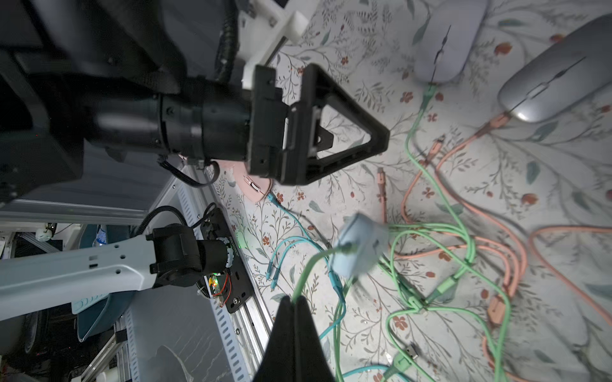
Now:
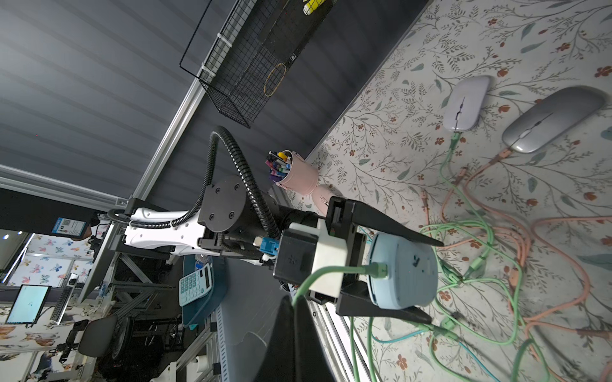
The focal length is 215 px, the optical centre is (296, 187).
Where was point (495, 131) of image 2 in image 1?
[486, 85]
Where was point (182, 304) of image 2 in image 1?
[76, 311]
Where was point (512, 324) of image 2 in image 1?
[485, 370]
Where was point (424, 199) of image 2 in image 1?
[381, 184]
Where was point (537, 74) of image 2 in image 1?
out of view
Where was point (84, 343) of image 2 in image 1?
out of view
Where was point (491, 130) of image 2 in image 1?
[481, 82]
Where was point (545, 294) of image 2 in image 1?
[534, 334]
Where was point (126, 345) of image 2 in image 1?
[41, 336]
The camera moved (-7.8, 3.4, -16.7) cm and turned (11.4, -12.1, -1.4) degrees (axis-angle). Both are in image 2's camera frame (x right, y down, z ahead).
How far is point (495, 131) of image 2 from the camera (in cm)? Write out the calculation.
Same point in image 1: (486, 85)
Lens distortion: small, but non-square pixels can throw off triangulation
Estimated depth ≈ 38.4 cm
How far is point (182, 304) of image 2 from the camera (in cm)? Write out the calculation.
Same point in image 1: (76, 311)
Lens distortion: small, but non-square pixels can throw off triangulation
Estimated depth ≈ 86.7 cm
